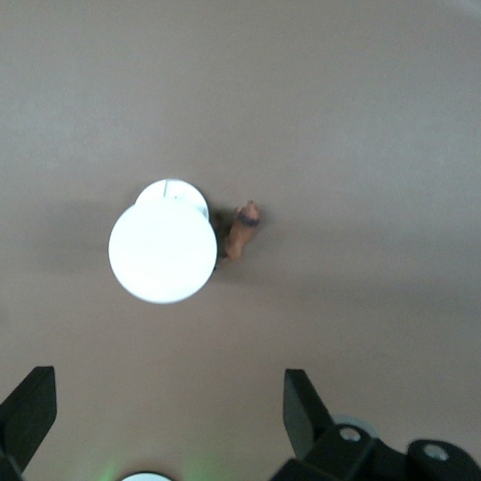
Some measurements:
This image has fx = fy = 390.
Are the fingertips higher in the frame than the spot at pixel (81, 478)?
Yes.
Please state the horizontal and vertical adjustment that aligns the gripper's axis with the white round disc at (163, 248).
Shift 2.3cm left and 3.6cm up.
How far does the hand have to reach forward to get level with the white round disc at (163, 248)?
25.8cm more.
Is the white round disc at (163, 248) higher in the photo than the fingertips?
Yes.
